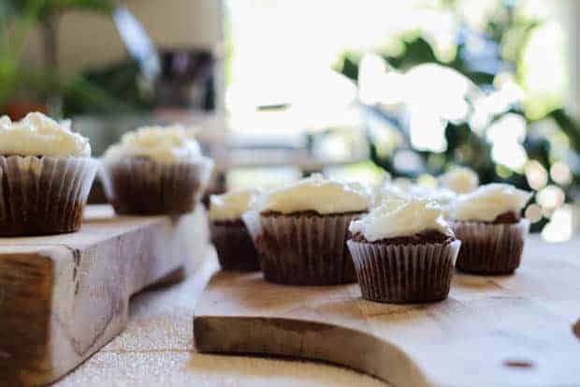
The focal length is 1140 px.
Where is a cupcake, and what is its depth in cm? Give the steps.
Position in the image: (307, 230)
Opposite edges: (262, 270), (358, 185)
Size in pixels = √((358 - 262)² + (270 - 185)²) = 128 px
Physical size ≈ 7.4 cm
Depth = focal length · physical size / size in pixels = 1140 · 7.4 / 128 = 65.9 cm
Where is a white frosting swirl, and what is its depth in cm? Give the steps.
Position in the image: (316, 197)
Opposite edges: (257, 200), (370, 195)
Size in pixels = √((370 - 257)² + (200 - 195)²) = 113 px
Physical size ≈ 6.5 cm
Depth = focal length · physical size / size in pixels = 1140 · 6.5 / 113 = 65.6 cm
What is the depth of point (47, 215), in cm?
60.3
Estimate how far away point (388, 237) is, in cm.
58.9
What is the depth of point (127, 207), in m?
0.74
